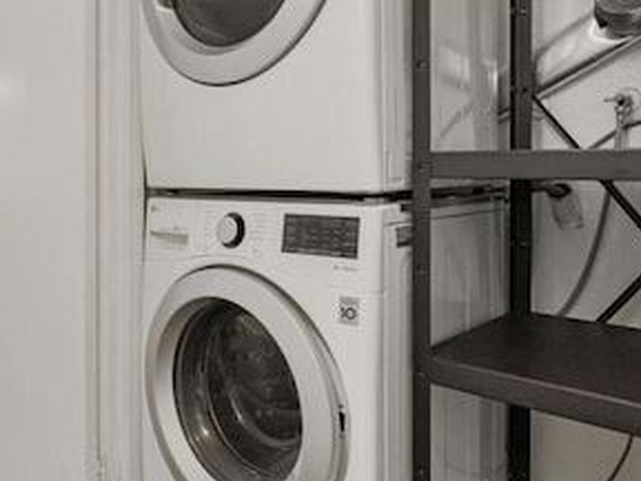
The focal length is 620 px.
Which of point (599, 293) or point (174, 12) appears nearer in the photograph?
point (174, 12)

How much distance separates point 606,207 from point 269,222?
2.70 ft

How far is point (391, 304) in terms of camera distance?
46.9 inches

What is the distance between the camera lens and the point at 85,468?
4.93 feet

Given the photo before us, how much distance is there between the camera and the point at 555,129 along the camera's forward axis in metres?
1.63

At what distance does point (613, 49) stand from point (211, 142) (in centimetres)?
96

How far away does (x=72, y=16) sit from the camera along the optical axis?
1390 millimetres

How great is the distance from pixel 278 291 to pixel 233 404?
15.9 inches

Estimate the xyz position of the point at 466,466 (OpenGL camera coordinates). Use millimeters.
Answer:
(303, -483, -1491)

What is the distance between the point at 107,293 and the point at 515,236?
1028 mm

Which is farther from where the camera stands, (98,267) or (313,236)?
(98,267)

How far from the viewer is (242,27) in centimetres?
128

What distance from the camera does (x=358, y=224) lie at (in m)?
1.17

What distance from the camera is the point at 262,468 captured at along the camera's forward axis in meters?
1.43

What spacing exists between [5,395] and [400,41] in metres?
1.41

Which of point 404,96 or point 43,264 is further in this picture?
point 43,264

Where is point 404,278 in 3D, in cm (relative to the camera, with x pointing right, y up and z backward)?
(15, -7, -123)

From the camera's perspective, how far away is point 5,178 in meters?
1.63

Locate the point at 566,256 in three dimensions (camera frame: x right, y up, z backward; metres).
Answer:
(0.58, -0.03, -1.64)

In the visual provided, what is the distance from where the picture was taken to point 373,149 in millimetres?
1140

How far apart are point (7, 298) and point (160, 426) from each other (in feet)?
1.95
